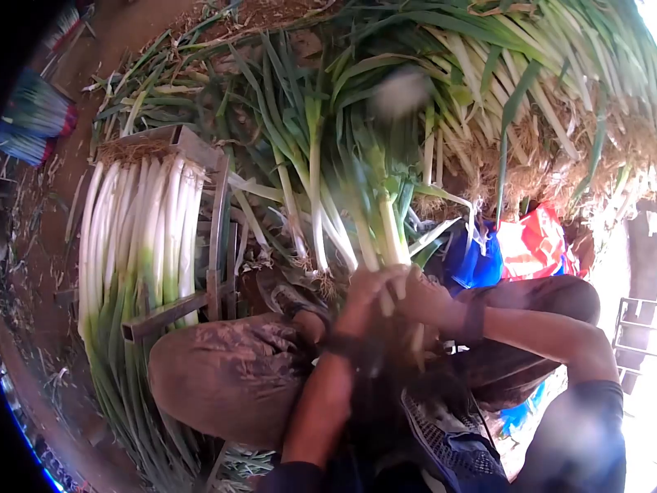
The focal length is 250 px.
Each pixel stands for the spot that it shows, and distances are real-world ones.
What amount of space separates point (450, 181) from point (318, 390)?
0.66m

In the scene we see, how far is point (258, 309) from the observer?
0.69 metres

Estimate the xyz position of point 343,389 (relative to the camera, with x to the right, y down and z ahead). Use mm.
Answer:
(16, 210, 330)

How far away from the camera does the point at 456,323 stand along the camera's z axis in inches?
12.77

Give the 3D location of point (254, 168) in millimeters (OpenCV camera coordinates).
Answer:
(-224, -230, 707)

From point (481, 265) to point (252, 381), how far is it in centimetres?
62.4

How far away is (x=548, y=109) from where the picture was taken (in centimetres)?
32.7

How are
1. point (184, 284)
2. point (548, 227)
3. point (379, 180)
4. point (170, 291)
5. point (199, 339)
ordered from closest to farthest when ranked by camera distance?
point (199, 339)
point (170, 291)
point (184, 284)
point (379, 180)
point (548, 227)

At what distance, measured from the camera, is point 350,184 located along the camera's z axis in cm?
56.2

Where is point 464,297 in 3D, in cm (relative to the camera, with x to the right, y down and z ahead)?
(30.4, 11.6, 50.1)

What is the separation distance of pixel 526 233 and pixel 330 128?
0.70 meters

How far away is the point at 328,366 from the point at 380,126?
0.59 metres

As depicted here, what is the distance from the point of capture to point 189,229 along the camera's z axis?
1.544ft

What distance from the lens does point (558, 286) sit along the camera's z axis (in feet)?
0.97

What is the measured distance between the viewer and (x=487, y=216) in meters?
0.69

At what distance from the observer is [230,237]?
26.19 inches

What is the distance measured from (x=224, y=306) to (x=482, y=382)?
673mm

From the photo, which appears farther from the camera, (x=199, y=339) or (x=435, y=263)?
(x=435, y=263)

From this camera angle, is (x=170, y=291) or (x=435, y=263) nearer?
(x=170, y=291)

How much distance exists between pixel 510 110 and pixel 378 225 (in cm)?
41.2

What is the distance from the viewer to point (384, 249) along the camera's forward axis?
0.49 meters

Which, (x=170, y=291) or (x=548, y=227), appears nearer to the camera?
(x=170, y=291)

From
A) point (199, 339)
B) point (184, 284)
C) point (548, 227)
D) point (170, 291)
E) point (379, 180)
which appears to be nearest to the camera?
point (199, 339)
